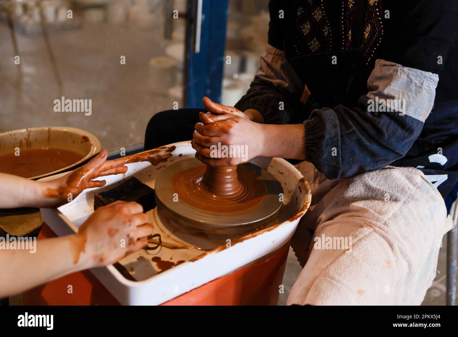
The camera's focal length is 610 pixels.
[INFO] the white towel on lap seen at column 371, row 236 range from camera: 1.3 meters
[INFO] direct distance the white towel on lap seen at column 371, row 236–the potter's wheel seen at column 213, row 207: 0.3 meters
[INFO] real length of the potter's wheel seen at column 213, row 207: 0.3 meters
